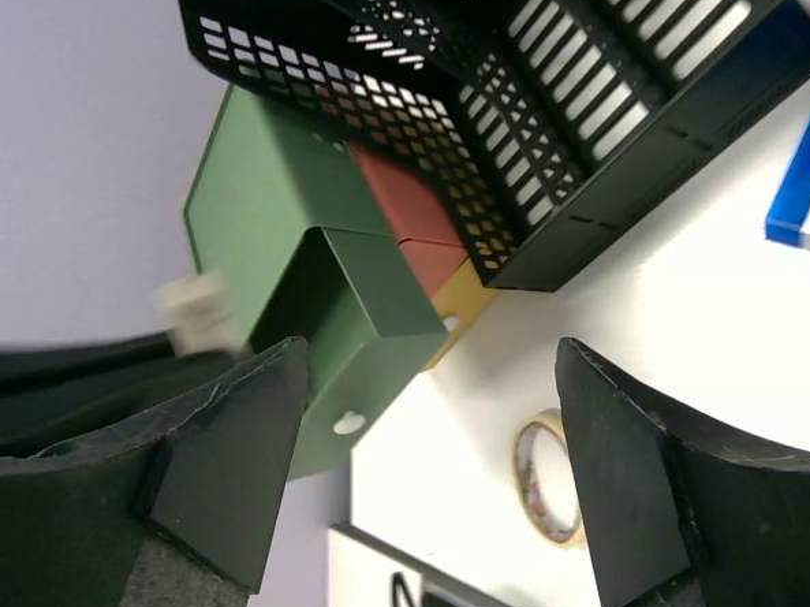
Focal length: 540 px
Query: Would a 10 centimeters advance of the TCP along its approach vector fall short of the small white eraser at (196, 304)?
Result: no
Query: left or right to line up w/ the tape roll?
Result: right
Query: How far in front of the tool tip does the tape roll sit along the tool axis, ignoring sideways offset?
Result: 11.4 centimeters
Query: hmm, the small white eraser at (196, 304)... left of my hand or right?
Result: left
